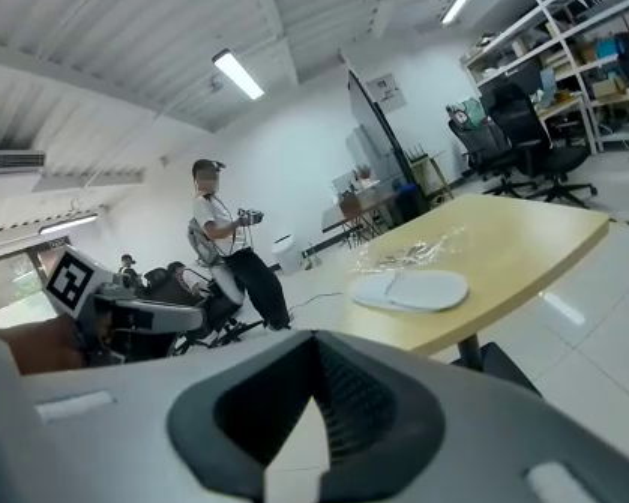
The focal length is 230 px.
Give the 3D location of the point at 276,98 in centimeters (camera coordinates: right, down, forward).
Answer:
(-62.4, -245.5, 313.3)

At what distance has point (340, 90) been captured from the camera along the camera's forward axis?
302.5cm

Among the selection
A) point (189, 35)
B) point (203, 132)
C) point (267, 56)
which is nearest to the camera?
point (189, 35)

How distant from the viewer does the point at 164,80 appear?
1.761 meters

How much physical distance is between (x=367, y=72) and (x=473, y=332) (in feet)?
12.620

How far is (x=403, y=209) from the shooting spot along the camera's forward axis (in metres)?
2.642

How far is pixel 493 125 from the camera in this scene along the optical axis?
1.796m

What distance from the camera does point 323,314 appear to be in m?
2.079

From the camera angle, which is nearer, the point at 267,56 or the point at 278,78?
the point at 267,56

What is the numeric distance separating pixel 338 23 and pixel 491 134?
2365 millimetres

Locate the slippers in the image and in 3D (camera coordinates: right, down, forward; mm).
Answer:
(410, 287), at (196, 77, 445)

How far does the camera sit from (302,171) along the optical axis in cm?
340.0

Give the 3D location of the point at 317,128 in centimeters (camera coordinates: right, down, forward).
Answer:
(4.2, -191.4, 320.6)

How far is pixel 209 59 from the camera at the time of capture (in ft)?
5.921

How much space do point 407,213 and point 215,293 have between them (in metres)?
2.303

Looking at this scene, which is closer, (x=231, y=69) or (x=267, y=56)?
(x=231, y=69)

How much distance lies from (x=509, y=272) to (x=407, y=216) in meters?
2.503

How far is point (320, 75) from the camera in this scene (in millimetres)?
2986
